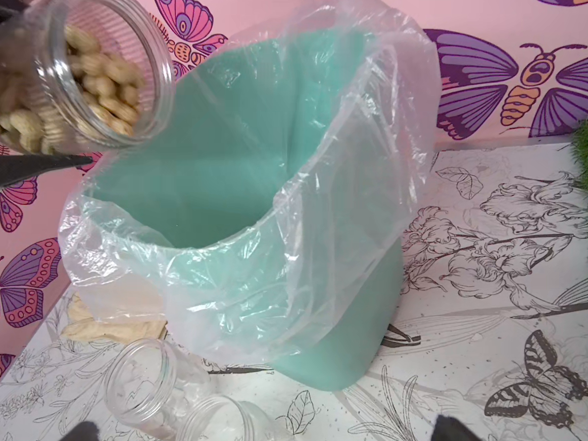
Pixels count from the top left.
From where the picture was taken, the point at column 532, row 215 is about 412 millimetres away.
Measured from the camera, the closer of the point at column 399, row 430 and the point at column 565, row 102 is the point at column 399, row 430.
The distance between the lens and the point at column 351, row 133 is 189 millimetres.
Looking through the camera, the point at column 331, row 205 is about 180 millimetres away.
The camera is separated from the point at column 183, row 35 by 579 millimetres.
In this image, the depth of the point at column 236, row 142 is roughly 368 millimetres.
